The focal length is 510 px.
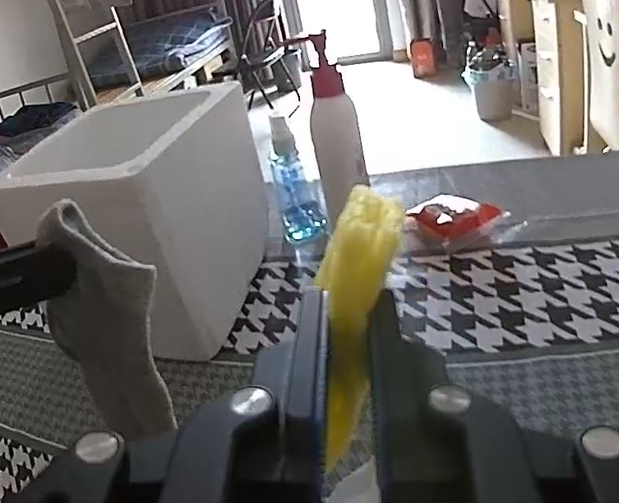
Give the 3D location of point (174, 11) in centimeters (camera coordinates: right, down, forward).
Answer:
(-113.6, -191.4, 367.2)

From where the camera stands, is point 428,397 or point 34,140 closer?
point 428,397

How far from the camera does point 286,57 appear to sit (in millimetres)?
3311

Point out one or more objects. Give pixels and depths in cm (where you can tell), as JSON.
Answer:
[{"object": "white box", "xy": [149, 223], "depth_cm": 30.4}, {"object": "sock", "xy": [116, 338], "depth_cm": 17.2}, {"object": "yellow foam net sleeve", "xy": [358, 239]}]

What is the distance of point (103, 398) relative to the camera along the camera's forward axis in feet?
0.625

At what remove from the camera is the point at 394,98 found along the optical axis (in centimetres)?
300.4

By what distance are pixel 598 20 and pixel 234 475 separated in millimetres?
1278

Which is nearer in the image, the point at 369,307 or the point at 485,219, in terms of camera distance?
the point at 369,307

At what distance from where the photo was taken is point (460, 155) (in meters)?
2.197

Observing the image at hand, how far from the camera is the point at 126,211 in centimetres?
30.1

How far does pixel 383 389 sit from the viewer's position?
8.7cm

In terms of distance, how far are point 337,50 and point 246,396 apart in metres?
4.112

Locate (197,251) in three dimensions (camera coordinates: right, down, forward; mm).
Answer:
(-79, 1, 354)

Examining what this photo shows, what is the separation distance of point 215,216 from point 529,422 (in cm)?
26.4

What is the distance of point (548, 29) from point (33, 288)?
1.958 meters

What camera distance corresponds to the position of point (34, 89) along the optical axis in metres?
2.501

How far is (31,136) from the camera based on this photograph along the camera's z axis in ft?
5.648

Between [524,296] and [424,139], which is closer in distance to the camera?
[524,296]
